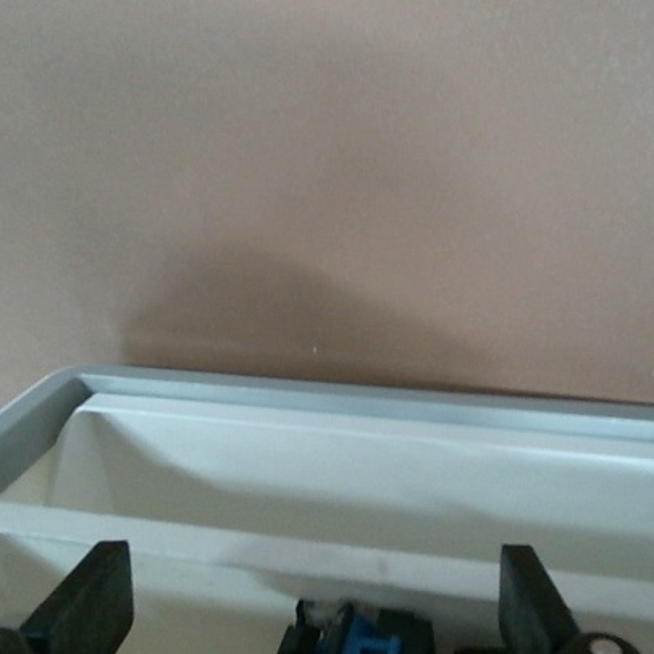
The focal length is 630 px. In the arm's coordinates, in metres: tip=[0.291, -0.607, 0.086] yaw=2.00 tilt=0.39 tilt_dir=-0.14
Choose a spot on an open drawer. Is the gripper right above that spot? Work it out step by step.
Open drawer: pixel (431, 414)
Spot straight below the gripper: (319, 571)
Offset right in the image ≈ 0.021 m
Offset up in the image ≈ 0.008 m
Image right, in the arm's axes = (cos(yaw), sin(yaw)) = (cos(2.00), sin(2.00)) = (-0.416, 0.909)
Image up, in the arm's axes = (-sin(yaw), cos(yaw)) = (-0.909, -0.416)
Move = offset right × image right + offset up × image up = 0.021 × (-0.416, 0.909) + 0.008 × (-0.909, -0.416) = (-0.016, 0.016) m
Goal = tip + move = (0.291, -0.607) + (-0.016, 0.016) = (0.275, -0.591) m
Length of the move = √((-0.016)² + 0.016²) = 0.023 m
Lined up (within 0.02 m)? 0.023 ≥ 0.02, so no
